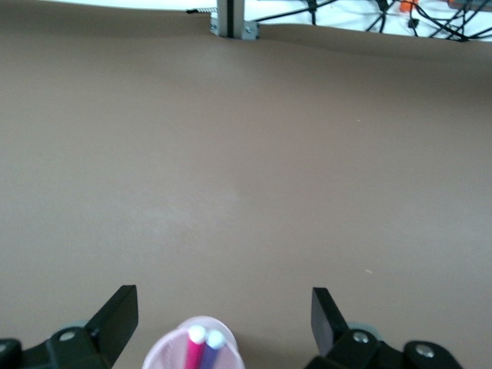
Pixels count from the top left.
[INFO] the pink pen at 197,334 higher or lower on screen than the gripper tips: lower
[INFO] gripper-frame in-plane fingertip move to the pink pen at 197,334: 3.1 cm left, 7.4 cm down
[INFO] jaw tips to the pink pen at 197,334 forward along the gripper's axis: 7.6 cm
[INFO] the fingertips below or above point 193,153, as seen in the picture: below
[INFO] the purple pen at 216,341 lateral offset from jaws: 1.5 cm left
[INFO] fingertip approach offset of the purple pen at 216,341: 8.1 cm
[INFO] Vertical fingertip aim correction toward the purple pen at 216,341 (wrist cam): down
